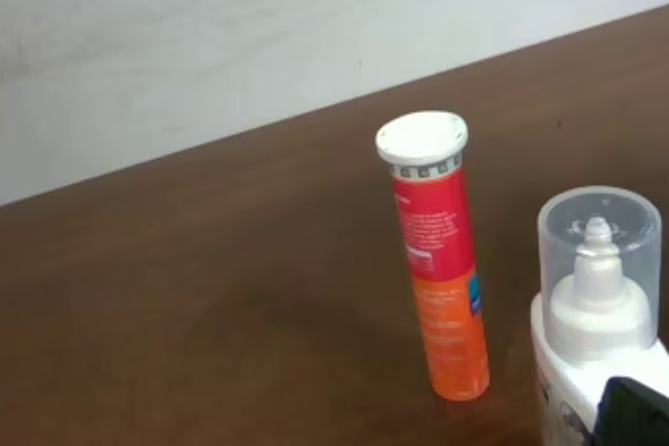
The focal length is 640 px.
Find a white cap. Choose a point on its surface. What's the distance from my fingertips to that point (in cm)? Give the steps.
Where the fingertips would meet: at (284, 416), depth ≈ 9.5 cm
White cap: at (596, 220), depth ≈ 17.0 cm
Ahead = object depth − fingertip depth = 17.0 − 9.5 = 7.5 cm
Right of the fingertips ≈ 8.2 cm
Down from the fingertips ≈ -2.6 cm
Straight-line distance = √(ahead² + right² + down²) = √(7.5² + 8.2² + (-2.6)²) = 11.4 cm
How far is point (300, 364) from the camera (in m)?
0.349
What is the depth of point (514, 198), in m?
0.430
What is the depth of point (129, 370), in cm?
38.0
